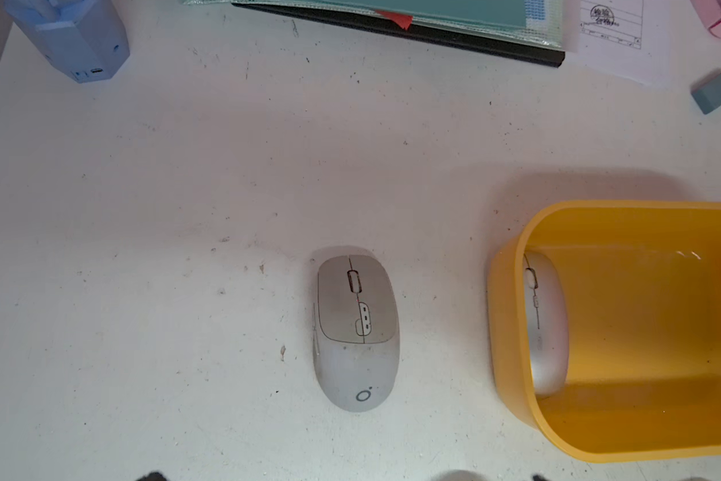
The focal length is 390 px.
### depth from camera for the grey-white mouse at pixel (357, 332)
266 mm

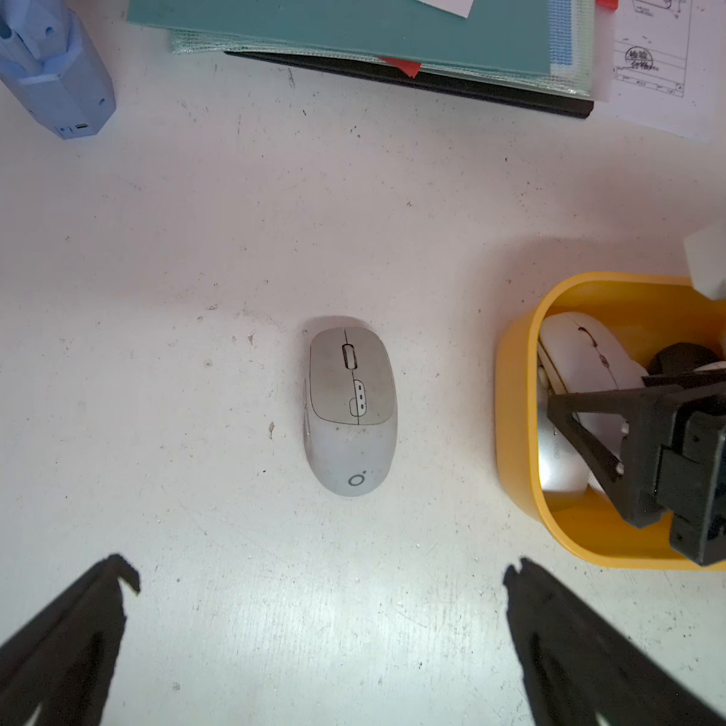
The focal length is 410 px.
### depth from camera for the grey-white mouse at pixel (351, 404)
261 mm

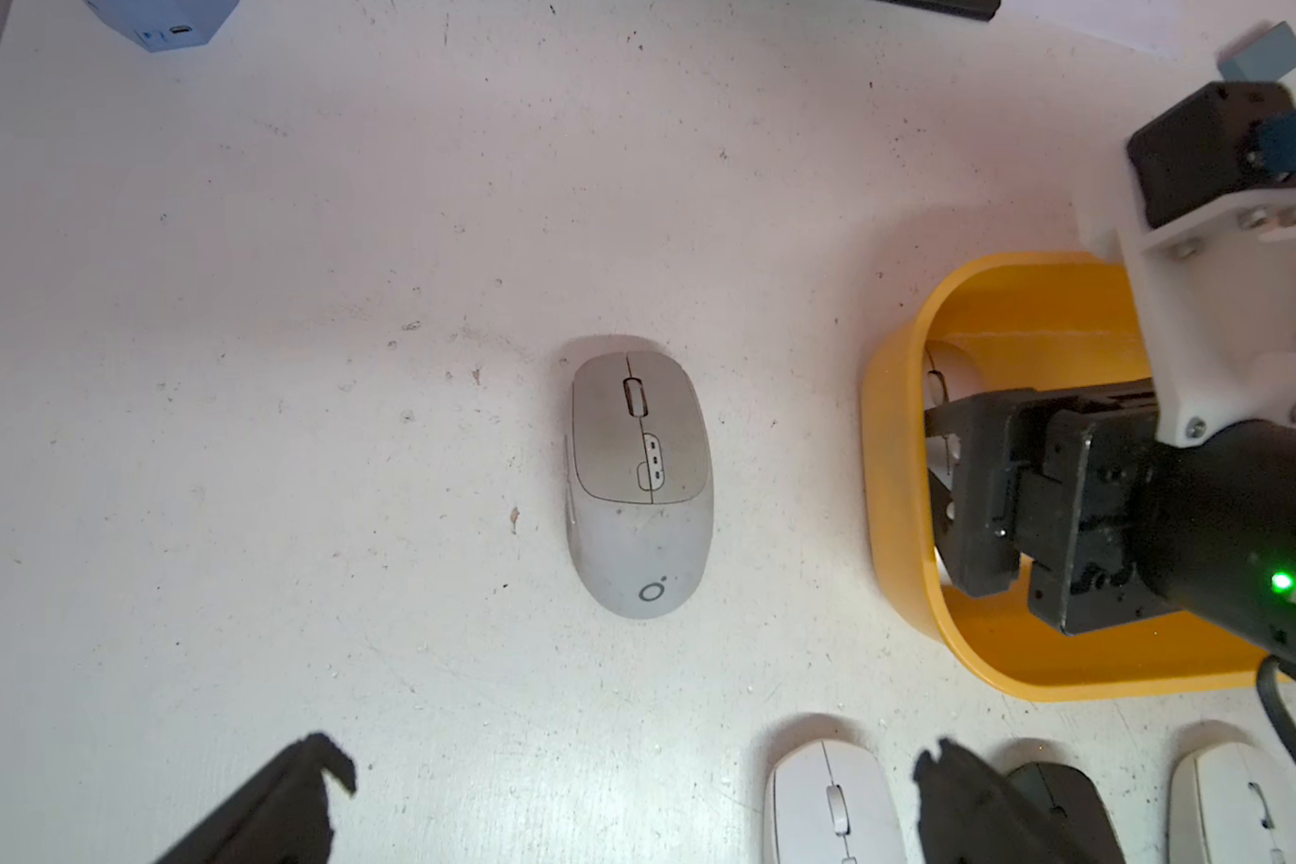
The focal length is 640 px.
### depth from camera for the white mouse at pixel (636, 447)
260 mm

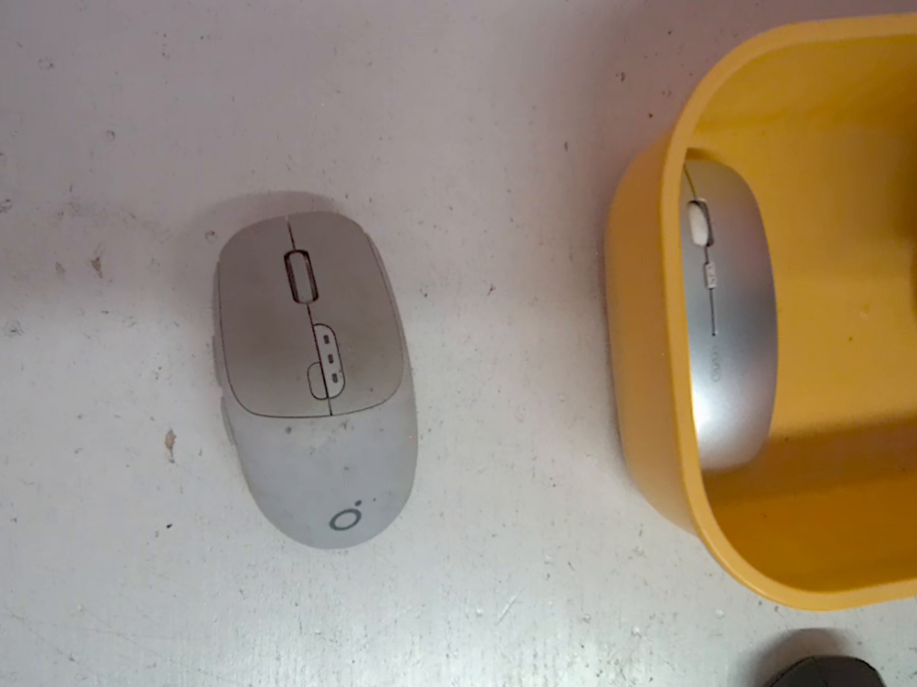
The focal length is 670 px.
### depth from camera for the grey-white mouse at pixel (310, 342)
211 mm

